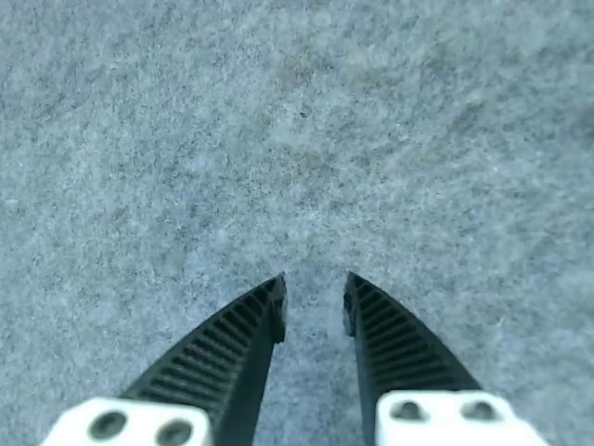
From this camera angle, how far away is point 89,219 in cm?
16.0

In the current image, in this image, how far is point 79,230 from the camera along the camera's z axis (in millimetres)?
163

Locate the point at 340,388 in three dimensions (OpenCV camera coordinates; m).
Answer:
(0.013, 0.050, 0.127)

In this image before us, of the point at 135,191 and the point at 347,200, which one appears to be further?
the point at 135,191

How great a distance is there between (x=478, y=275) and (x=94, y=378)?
0.145 meters

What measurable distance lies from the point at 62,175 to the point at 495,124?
0.502ft

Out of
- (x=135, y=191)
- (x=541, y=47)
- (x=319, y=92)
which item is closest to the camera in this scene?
(x=541, y=47)

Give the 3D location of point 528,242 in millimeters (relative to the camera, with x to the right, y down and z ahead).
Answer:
(59, 5, 106)

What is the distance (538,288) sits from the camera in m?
0.106

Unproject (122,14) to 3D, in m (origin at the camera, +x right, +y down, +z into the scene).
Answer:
(-0.062, -0.074, 0.150)

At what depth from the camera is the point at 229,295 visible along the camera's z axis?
0.456 feet

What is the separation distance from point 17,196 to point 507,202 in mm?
183

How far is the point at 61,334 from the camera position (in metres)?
0.169

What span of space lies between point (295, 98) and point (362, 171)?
0.031 metres

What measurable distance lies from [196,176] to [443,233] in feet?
0.266

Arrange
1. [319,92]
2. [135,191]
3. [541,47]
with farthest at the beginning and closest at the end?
1. [135,191]
2. [319,92]
3. [541,47]

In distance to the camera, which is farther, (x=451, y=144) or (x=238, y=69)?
(x=238, y=69)

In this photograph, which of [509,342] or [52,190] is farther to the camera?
[52,190]

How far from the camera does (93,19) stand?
0.155 m

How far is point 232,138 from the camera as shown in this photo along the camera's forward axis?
13.6 cm

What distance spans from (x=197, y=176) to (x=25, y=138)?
0.278ft

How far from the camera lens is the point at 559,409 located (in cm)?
10.5

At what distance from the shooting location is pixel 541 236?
10.5cm
